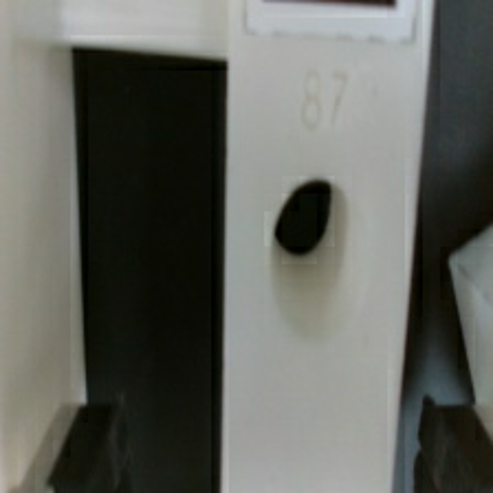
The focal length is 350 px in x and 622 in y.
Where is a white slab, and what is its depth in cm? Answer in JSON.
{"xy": [315, 344], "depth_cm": 5.9}
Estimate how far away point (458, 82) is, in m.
0.081
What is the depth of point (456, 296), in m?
0.087
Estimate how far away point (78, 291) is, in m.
0.089
